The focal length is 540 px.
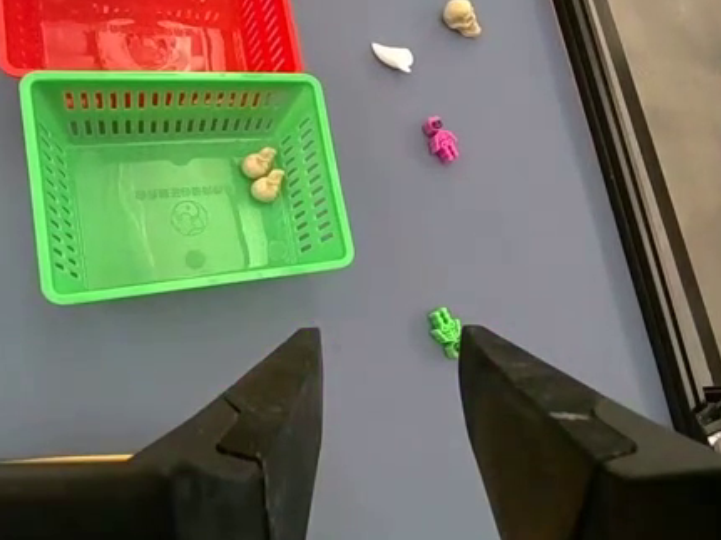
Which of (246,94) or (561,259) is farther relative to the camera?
(561,259)

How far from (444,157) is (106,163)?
22.8cm

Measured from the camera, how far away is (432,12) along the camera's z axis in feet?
1.435

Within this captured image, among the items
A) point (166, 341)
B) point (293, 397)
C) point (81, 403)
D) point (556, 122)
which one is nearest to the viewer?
point (293, 397)

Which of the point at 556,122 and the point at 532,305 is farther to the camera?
the point at 556,122

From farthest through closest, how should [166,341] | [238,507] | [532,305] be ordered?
[532,305] > [166,341] > [238,507]

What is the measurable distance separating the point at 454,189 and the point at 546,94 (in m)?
0.139

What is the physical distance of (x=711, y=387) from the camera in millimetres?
455

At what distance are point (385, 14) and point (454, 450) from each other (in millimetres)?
323

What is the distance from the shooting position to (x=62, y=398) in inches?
10.77

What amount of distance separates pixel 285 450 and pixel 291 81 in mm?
271

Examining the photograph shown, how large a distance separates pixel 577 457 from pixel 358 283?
11.55 inches

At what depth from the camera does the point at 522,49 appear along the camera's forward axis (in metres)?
0.468

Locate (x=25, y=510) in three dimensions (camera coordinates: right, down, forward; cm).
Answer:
(-2.2, 1.6, 3.4)

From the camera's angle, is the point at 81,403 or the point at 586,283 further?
the point at 586,283

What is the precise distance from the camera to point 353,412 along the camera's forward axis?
335mm

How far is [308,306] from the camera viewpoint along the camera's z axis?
1.112 feet

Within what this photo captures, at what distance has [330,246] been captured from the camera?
307 millimetres

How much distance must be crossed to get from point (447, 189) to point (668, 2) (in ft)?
7.705

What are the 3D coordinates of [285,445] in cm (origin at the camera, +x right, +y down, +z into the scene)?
(-0.9, 2.1, 6.6)

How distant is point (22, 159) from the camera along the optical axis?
0.292 m

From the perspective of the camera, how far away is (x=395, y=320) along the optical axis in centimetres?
36.1

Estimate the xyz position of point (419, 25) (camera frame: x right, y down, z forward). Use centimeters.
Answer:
(4.6, -19.2, 42.8)
